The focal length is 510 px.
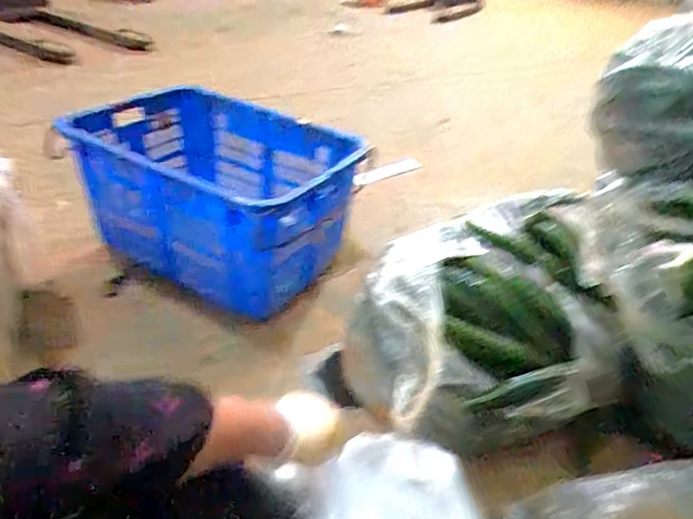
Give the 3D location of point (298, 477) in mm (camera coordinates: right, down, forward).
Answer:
(-58, 259, 600)

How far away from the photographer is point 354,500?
0.646 meters

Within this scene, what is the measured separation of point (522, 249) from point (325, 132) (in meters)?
0.670

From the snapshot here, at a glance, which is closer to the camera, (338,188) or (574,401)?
(574,401)

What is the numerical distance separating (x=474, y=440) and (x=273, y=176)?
1.089 metres

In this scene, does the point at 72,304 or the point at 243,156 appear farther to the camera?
the point at 243,156

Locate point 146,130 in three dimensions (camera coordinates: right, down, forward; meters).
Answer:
(-0.543, -0.352, 1.373)

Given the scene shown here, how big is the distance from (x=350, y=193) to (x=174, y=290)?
0.498 meters

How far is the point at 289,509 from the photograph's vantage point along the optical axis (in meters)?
0.584

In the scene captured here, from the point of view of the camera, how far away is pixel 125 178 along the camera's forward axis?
1172 mm

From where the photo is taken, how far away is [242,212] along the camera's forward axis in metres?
1.072

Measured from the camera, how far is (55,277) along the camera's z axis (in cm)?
117.9

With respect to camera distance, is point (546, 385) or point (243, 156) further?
point (243, 156)

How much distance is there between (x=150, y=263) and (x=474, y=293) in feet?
2.762

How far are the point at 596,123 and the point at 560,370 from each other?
0.597 metres

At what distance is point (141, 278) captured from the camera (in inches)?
49.62

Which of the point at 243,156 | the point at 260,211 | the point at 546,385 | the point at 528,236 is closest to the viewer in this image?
the point at 546,385

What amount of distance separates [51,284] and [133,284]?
17.5 cm

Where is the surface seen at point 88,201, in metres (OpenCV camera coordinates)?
(-0.652, -0.147, 1.275)

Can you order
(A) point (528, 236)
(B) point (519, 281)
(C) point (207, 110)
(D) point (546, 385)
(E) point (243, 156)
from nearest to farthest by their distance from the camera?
(D) point (546, 385) → (B) point (519, 281) → (A) point (528, 236) → (C) point (207, 110) → (E) point (243, 156)

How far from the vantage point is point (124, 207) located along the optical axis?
1218 millimetres

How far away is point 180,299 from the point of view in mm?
1251

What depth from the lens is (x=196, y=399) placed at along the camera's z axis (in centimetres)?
40.6
